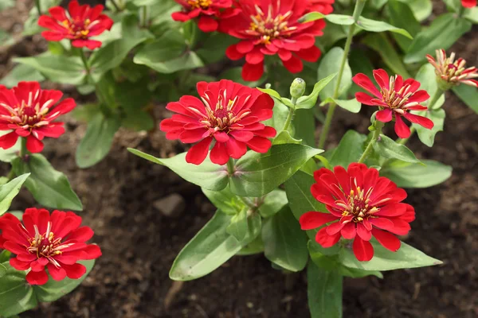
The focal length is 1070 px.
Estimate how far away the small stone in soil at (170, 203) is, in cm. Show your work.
Edge pixels: (153, 205), (184, 205)
True size ≈ 2.2 cm
Apparent size = 184 − 153 = 31 px
Depth = focal length × true size / apparent size = 1070 × 2.2 / 31 = 75.9 cm
